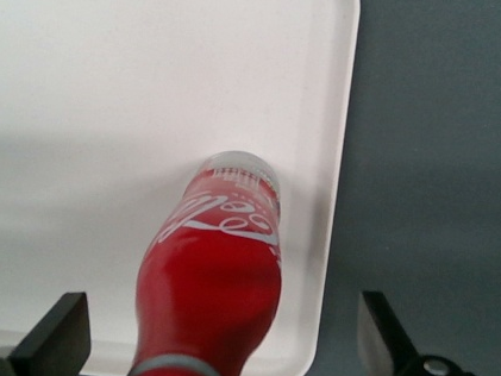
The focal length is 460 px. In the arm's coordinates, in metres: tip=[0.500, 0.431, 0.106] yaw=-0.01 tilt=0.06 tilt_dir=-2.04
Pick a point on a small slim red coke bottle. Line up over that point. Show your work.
Small slim red coke bottle: pixel (219, 263)
Going straight down, the gripper lands at: (219, 300)
Offset right in the image ≈ 0.001 m
Offset up in the image ≈ 0.016 m
Image right, in the arm's axes = (cos(yaw), sin(yaw)) = (cos(-0.01), sin(-0.01)) = (1.000, -0.010)
Image up, in the arm's axes = (-sin(yaw), cos(yaw)) = (0.010, 1.000)
Move = offset right × image right + offset up × image up = 0.001 × (1.000, -0.010) + 0.016 × (0.010, 1.000) = (0.001, 0.016) m
Target = tip + move = (0.500, 0.431) + (0.001, 0.016) = (0.501, 0.447) m
Length of the move = √(0.001² + 0.016²) = 0.016 m
Lined up already (within 0.02 m)? 0.016 < 0.02, so yes
